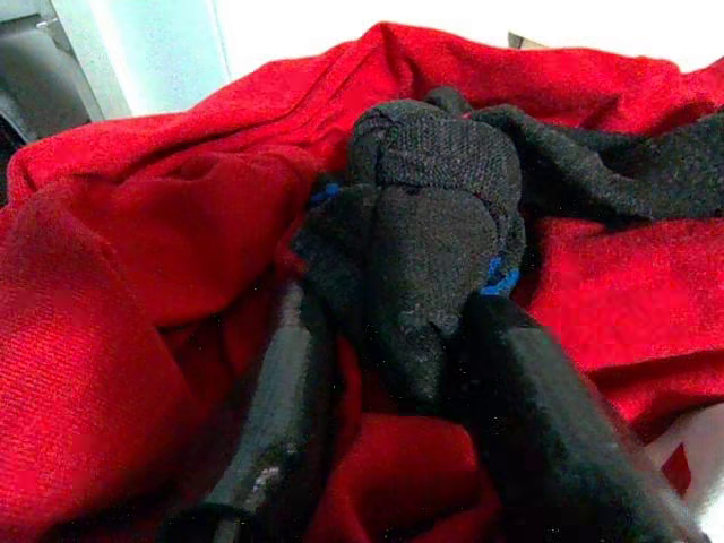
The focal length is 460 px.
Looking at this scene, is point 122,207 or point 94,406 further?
point 122,207

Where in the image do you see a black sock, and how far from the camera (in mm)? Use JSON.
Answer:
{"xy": [436, 215], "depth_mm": 83}

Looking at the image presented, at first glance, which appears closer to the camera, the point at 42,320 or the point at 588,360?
the point at 42,320

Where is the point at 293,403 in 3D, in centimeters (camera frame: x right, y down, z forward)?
(-0.8, 1.8, 6.0)

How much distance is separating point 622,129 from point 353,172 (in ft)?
0.22

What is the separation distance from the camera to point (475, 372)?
72 mm

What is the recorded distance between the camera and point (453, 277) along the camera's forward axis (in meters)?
0.08

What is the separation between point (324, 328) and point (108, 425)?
0.114 ft

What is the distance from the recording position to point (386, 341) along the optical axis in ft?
0.24

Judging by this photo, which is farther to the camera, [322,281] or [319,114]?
[319,114]

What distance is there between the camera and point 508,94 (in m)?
0.12

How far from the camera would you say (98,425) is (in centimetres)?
6.1

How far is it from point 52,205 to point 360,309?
2.20 inches

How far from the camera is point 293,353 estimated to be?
69 mm

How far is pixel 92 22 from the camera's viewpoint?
0.800 feet

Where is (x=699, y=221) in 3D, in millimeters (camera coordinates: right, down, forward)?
(68, -8, 90)

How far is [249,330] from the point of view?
3.53 inches

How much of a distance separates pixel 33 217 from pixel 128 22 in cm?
20.2
